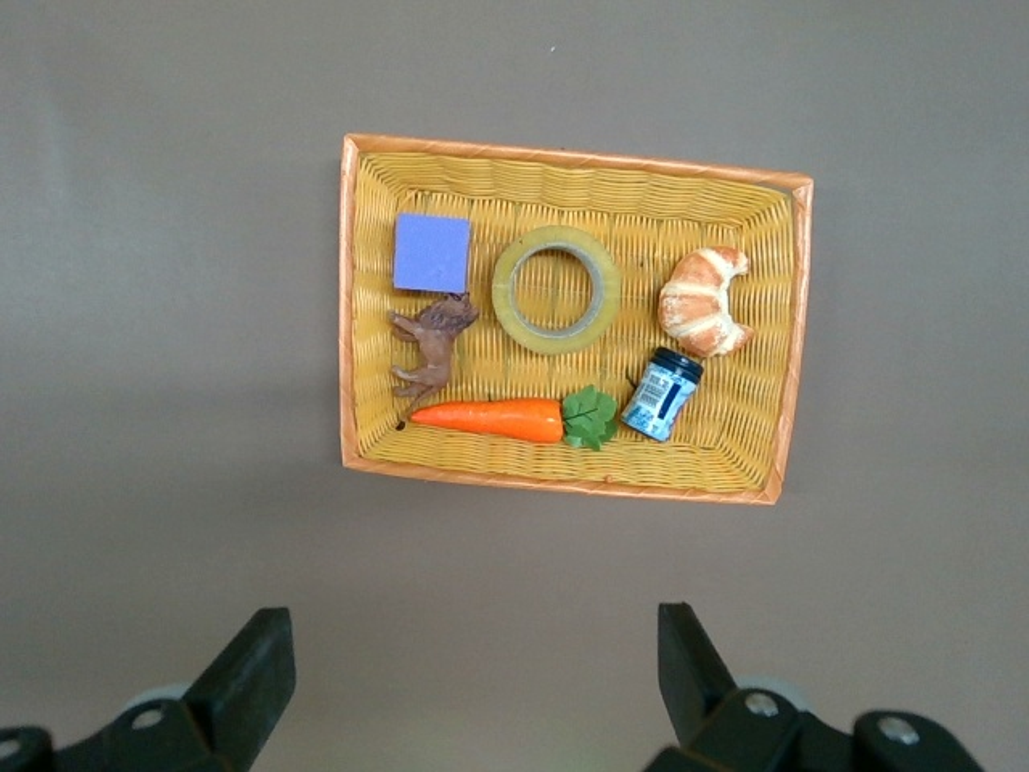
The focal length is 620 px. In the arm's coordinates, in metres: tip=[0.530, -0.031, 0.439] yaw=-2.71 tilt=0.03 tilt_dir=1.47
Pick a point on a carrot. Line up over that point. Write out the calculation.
Carrot: pixel (531, 418)
Where the gripper would land: (509, 386)
Offset right in the image ≈ 0.020 m
Offset up in the image ≈ -0.026 m
Image right, in the arm's axes = (cos(yaw), sin(yaw)) = (cos(-2.71), sin(-2.71)) = (-0.908, -0.418)
Image up, in the arm's axes = (-sin(yaw), cos(yaw)) = (0.418, -0.908)
Move = offset right × image right + offset up × image up = 0.020 × (-0.908, -0.418) + (-0.026) × (0.418, -0.908) = (-0.029, 0.015) m
New position = tip + move = (0.530, -0.031) + (-0.029, 0.015) = (0.501, -0.016) m
Length of the move = √((-0.029)² + 0.015²) = 0.033 m
Lined up before the move (within 0.02 m)? 0.033 ≥ 0.02, so no
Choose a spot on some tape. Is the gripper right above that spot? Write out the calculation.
Tape: pixel (576, 242)
Where the gripper would land: (509, 386)
Offset right in the image ≈ 0.061 m
Offset up in the image ≈ 0.133 m
Image right, in the arm's axes = (cos(yaw), sin(yaw)) = (cos(-2.71), sin(-2.71)) = (-0.908, -0.418)
Image up, in the arm's axes = (-sin(yaw), cos(yaw)) = (0.418, -0.908)
Move = offset right × image right + offset up × image up = 0.061 × (-0.908, -0.418) + 0.133 × (0.418, -0.908) = (0.000, -0.146) m
New position = tip + move = (0.530, -0.031) + (0.000, -0.146) = (0.530, -0.177) m
Length of the move = √(0.000² + (-0.146)²) = 0.146 m
Lined up (within 0.02 m)? 0.146 ≥ 0.02, so no
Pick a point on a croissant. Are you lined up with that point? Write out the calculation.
Croissant: pixel (695, 317)
Where the gripper would land: (509, 386)
Offset right in the image ≈ 0.164 m
Offset up in the image ≈ 0.065 m
Image right, in the arm's axes = (cos(yaw), sin(yaw)) = (cos(-2.71), sin(-2.71)) = (-0.908, -0.418)
Image up, in the arm's axes = (-sin(yaw), cos(yaw)) = (0.418, -0.908)
Move = offset right × image right + offset up × image up = 0.164 × (-0.908, -0.418) + 0.065 × (0.418, -0.908) = (-0.122, -0.128) m
New position = tip + move = (0.530, -0.031) + (-0.122, -0.128) = (0.408, -0.159) m
Length of the move = √((-0.122)² + (-0.128)²) = 0.177 m
Lined up (within 0.02 m)? 0.177 ≥ 0.02, so no
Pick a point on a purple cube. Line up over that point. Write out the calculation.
Purple cube: pixel (430, 258)
Where the gripper would land: (509, 386)
Offset right in the image ≈ -0.062 m
Offset up in the image ≈ 0.117 m
Image right, in the arm's axes = (cos(yaw), sin(yaw)) = (cos(-2.71), sin(-2.71)) = (-0.908, -0.418)
Image up, in the arm's axes = (-sin(yaw), cos(yaw)) = (0.418, -0.908)
Move = offset right × image right + offset up × image up = -0.062 × (-0.908, -0.418) + 0.117 × (0.418, -0.908) = (0.105, -0.080) m
New position = tip + move = (0.530, -0.031) + (0.105, -0.080) = (0.635, -0.111) m
Length of the move = √(0.105² + (-0.080)²) = 0.132 m
Lined up before the move (within 0.02 m)? 0.132 ≥ 0.02, so no
